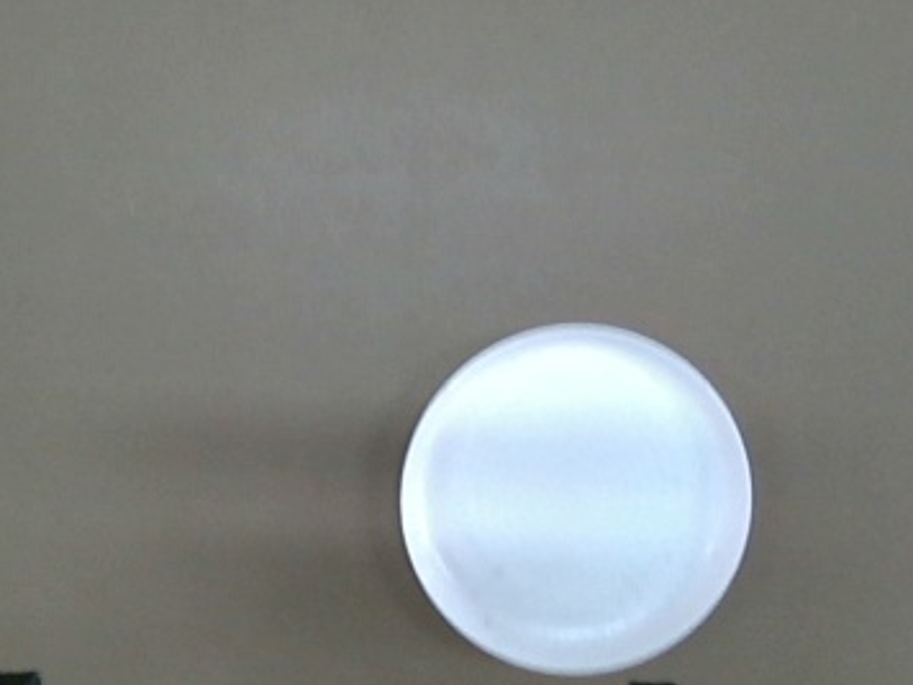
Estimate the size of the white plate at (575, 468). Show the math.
Real span: about 18.8 cm
Edges: (575, 324), (575, 673)
Span in pixels = 673 - 324 = 349 px
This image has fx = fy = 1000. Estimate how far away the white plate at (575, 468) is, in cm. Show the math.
Distance from the camera = focal length * real span / span in pixels = 1000 * 18.8 / 349 = 53.9 cm
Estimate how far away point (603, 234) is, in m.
0.532
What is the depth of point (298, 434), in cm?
54.2
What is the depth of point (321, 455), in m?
0.542
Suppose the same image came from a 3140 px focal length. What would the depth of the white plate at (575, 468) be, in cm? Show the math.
Distance from the camera = focal length * real span / span in pixels = 3140 * 18.8 / 349 = 169.1 cm
